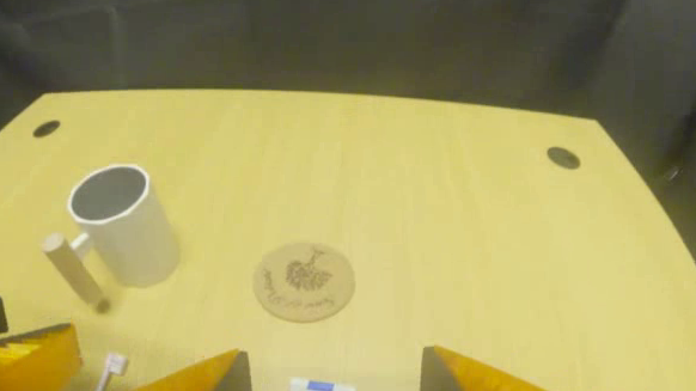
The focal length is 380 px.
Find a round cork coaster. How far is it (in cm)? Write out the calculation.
Pixel: (304, 275)
Edges: (254, 282), (353, 282)
Span in pixels = 353 - 254 = 99 px
Physical span ≈ 9.0 cm
Distance = focal length × physical span / span in pixels = 380 × 9.0 / 99 = 34.5 cm
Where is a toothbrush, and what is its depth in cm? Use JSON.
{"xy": [117, 359], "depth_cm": 24.9}
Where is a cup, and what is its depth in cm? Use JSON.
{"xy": [113, 201], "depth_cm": 31.2}
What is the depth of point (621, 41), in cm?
50.3
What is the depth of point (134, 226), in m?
0.271
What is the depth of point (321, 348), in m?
0.283
